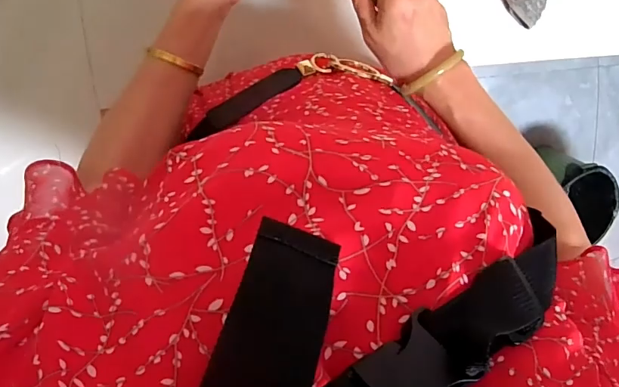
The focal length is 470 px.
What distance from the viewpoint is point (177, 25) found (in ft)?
1.154

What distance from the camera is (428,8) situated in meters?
0.361

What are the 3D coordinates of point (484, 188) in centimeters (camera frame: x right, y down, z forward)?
(8.6, 0.0, 21.7)

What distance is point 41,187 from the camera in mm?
275

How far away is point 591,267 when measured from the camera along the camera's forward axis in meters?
0.281

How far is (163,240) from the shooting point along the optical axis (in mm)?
182

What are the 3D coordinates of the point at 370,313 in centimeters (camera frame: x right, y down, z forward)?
(2.4, 4.6, 17.5)

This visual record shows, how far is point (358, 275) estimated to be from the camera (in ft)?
0.593

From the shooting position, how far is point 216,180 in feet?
0.654

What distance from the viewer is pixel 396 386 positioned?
0.481ft

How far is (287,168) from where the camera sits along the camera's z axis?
20.7 centimetres

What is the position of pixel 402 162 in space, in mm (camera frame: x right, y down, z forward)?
(45, -14, 220)
